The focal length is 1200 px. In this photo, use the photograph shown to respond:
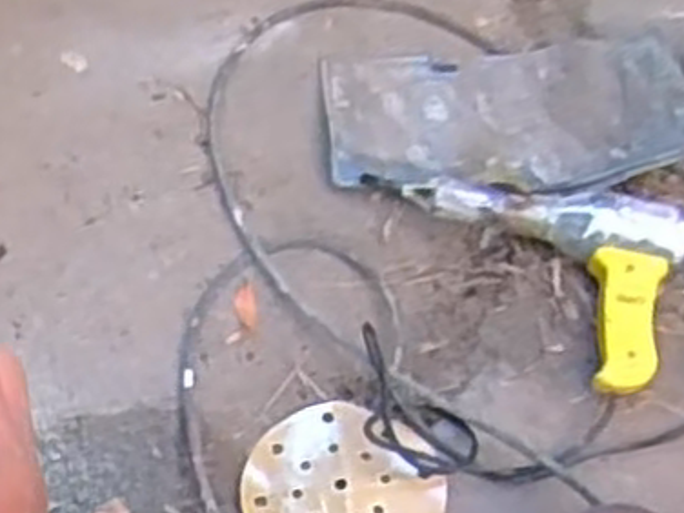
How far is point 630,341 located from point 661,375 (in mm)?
61

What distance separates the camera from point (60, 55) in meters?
1.019

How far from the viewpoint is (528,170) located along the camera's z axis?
1060 mm

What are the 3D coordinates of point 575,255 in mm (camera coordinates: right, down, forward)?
(171, 2, 997)

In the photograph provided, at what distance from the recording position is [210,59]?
1.055 meters

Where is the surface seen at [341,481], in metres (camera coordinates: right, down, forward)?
(-0.003, 0.163, 0.884)

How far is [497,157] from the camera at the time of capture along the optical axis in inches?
42.15

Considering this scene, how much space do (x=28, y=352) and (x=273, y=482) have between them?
209mm

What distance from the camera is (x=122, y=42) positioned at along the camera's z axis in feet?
3.423

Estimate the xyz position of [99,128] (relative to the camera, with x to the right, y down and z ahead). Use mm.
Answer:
(-204, -109, 1002)

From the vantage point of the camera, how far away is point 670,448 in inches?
37.99

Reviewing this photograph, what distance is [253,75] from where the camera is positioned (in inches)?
41.71

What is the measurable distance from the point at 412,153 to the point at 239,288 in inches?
7.81

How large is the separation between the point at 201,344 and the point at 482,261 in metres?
0.240

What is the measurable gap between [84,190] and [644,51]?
479 mm

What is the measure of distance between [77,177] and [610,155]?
429mm

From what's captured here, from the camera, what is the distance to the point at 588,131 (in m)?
1.070

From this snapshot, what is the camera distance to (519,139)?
107.7 centimetres
